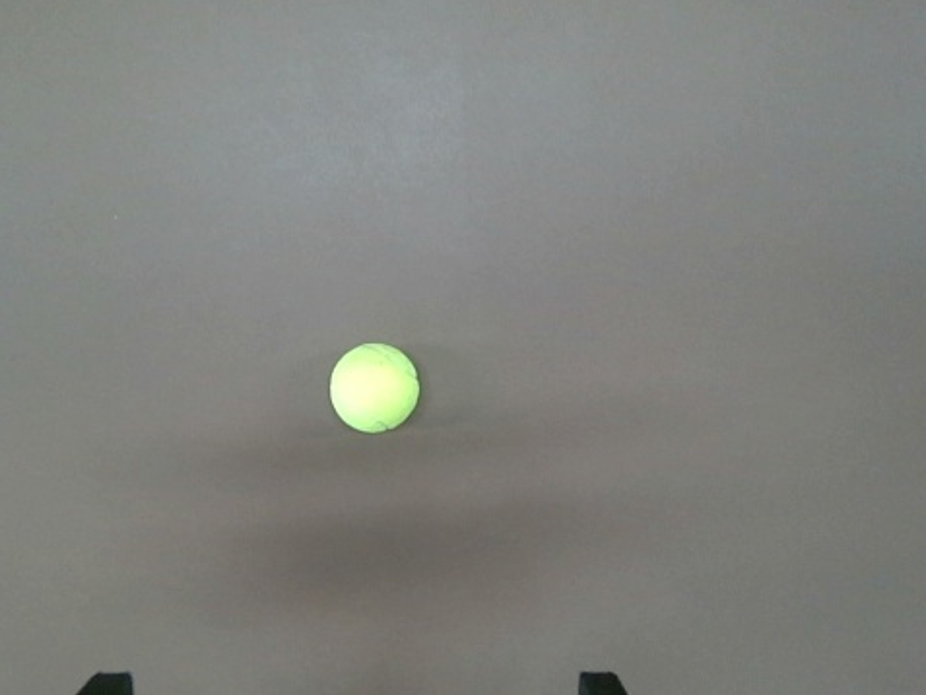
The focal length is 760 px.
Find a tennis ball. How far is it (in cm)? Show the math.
Location: (375, 387)
Opposite edges: (330, 388), (418, 388)
Apparent size = 418 - 330 = 88 px
Physical size ≈ 6.4 cm
Distance = focal length · physical size / apparent size = 760 · 6.4 / 88 = 55.3 cm
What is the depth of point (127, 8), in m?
0.54
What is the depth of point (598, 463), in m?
0.60
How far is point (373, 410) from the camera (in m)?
0.54
